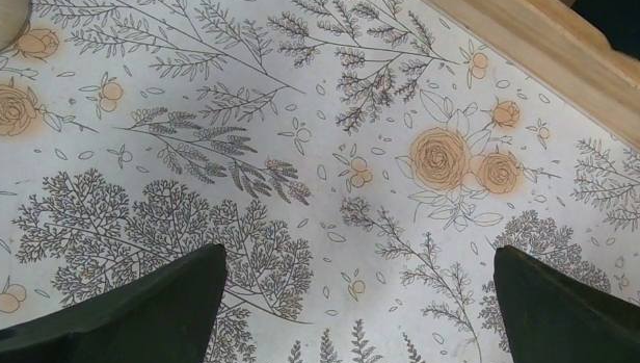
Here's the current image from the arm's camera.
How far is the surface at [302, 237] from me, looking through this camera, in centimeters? Approximately 25.9 cm.
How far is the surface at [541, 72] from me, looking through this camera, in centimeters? Approximately 27.5 cm.
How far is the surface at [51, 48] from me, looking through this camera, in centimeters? Approximately 25.6 cm.
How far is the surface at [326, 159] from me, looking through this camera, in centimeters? Approximately 26.5 cm.
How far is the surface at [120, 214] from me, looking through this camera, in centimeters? Approximately 25.0 cm.
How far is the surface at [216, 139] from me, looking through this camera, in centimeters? Approximately 26.0 cm.
